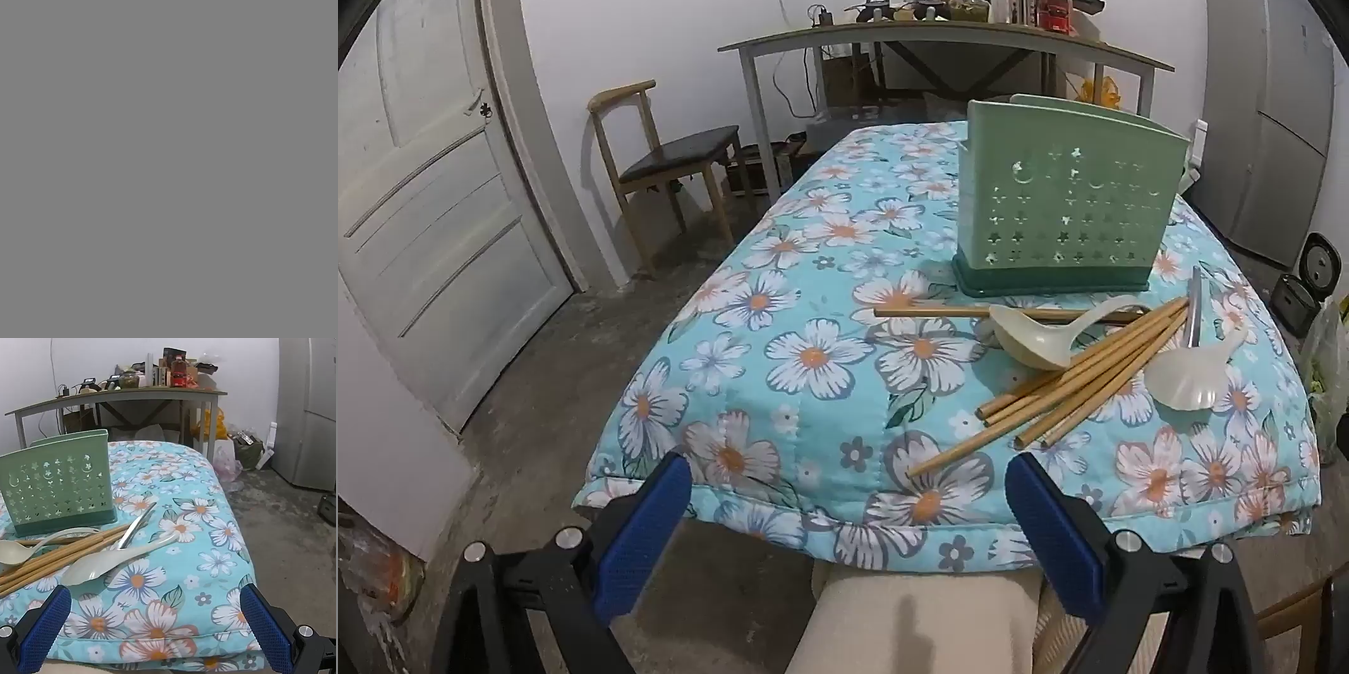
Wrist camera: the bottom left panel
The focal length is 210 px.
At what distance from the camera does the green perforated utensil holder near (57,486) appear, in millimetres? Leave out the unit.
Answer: 283
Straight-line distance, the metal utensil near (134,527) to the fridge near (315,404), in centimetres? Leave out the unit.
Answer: 197.8
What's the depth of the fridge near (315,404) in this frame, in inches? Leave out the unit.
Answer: 53.8
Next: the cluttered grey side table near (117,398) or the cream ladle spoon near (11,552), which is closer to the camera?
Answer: cream ladle spoon
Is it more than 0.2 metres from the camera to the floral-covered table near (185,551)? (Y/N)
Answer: Y
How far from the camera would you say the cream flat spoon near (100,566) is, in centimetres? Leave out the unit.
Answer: 22.3
